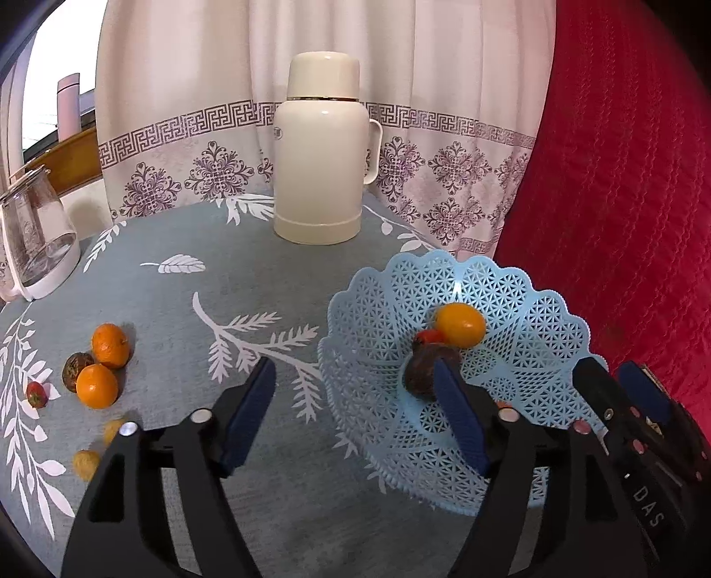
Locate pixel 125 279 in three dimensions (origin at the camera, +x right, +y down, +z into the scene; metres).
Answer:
(-0.283, -0.015, 0.254)

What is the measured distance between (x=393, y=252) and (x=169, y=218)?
0.372 metres

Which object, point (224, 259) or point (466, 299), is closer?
point (466, 299)

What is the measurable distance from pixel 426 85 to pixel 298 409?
71.7 centimetres

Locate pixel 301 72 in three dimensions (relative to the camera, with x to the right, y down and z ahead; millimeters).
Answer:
(-58, -249, 234)

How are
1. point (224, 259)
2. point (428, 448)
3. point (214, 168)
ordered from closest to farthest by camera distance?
point (428, 448)
point (224, 259)
point (214, 168)

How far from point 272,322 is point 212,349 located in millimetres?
58

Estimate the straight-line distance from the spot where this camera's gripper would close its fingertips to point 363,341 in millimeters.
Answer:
67

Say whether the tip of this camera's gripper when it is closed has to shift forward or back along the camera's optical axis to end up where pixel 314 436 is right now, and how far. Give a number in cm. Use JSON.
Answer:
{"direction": "forward", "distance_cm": 2.6}

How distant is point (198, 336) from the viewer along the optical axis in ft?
0.682

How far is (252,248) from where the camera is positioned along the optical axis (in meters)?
0.324

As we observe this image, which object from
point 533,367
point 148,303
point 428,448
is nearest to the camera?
point 428,448

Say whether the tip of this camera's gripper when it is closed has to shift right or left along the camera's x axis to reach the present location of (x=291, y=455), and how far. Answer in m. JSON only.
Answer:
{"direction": "left", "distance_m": 0.038}

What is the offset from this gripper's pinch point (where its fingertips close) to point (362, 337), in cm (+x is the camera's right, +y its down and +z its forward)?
(0.7, -0.1, 6.7)

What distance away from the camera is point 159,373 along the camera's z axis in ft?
0.571

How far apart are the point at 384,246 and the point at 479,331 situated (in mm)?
175

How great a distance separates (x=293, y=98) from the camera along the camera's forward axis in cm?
25.8

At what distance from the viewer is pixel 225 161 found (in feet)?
1.454

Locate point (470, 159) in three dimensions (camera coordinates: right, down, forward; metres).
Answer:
(0.314, -0.352, 0.623)

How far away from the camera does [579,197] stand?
0.637 metres

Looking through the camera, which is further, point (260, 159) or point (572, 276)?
point (572, 276)

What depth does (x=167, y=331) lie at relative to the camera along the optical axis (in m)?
0.208

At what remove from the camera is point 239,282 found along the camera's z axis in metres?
0.269

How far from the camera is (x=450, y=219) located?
28.82 inches

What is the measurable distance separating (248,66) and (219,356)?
48.4 cm

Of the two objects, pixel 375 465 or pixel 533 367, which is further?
pixel 533 367

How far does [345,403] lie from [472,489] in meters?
0.091
